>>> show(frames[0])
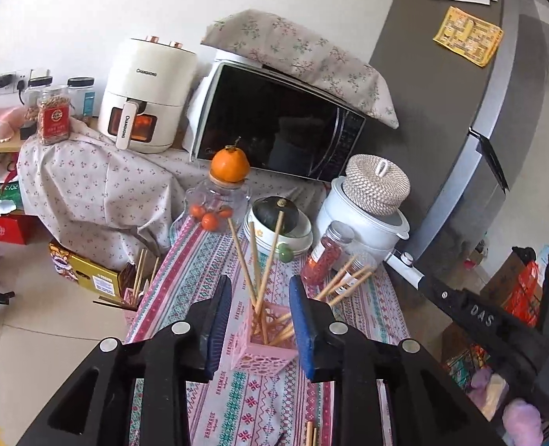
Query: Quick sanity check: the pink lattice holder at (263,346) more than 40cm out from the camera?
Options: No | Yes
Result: No
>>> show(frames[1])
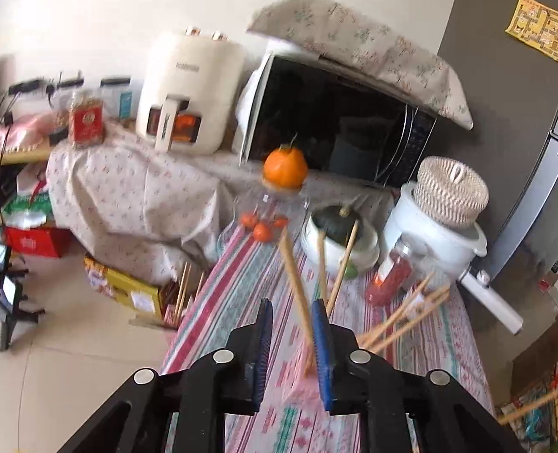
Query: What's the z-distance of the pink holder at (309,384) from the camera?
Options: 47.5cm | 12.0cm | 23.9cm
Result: 23.9cm
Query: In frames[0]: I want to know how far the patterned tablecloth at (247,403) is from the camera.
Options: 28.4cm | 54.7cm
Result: 28.4cm
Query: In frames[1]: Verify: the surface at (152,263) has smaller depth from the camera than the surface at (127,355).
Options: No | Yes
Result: No
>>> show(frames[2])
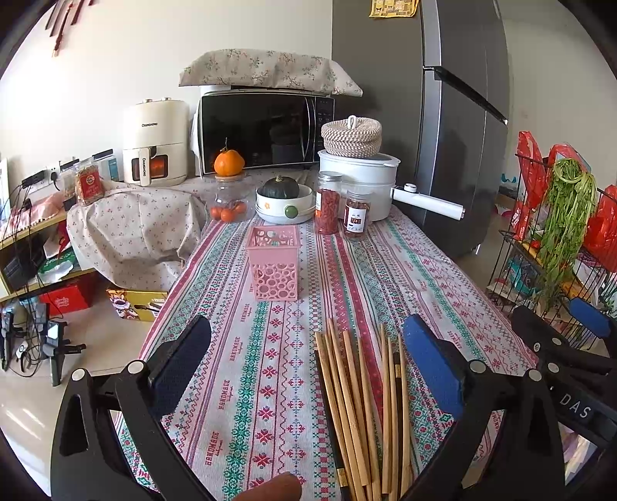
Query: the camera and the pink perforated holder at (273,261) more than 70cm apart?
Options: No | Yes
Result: No
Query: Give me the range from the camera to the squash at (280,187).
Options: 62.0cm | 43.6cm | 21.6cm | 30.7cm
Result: 62.0cm
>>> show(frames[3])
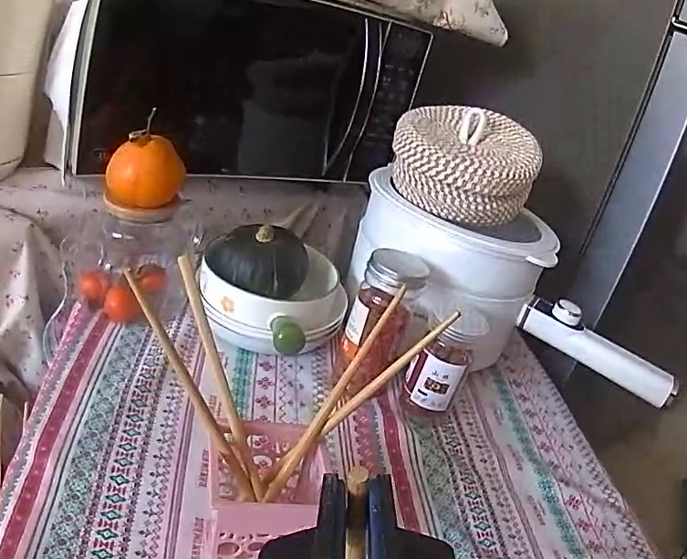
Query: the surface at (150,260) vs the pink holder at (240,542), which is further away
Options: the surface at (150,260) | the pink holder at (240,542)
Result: the surface at (150,260)
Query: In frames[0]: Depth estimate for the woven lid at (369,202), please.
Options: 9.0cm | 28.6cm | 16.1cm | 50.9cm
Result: 50.9cm
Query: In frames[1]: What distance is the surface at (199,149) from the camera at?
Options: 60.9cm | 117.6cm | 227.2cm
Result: 60.9cm
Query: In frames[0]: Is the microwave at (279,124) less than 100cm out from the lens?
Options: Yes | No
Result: Yes
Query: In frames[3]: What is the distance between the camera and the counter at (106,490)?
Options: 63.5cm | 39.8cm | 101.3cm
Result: 39.8cm
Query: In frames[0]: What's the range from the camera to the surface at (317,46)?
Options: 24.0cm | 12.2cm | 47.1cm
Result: 47.1cm
